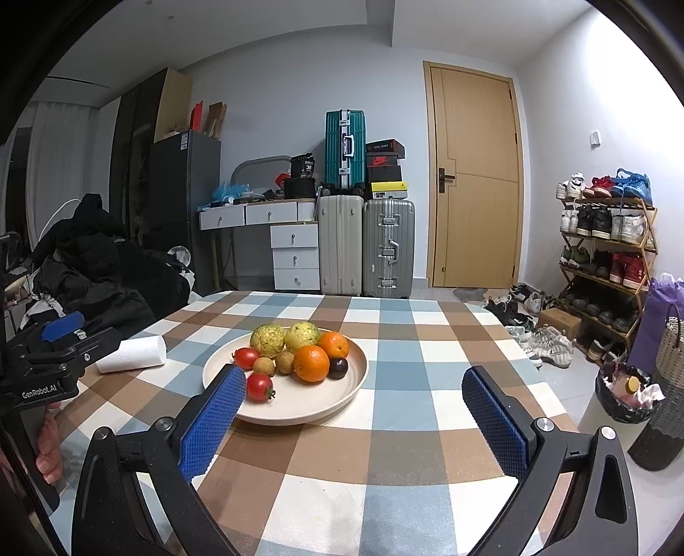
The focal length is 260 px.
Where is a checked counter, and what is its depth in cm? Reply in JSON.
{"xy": [397, 372], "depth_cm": 31.8}
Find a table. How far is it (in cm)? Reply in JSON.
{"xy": [384, 427], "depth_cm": 22.6}
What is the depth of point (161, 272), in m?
0.684
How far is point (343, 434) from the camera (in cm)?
21.8
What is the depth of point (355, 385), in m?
0.277
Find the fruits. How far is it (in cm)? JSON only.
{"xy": [299, 352], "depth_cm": 28.5}
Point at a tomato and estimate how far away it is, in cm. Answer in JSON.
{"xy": [259, 387], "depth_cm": 24.4}
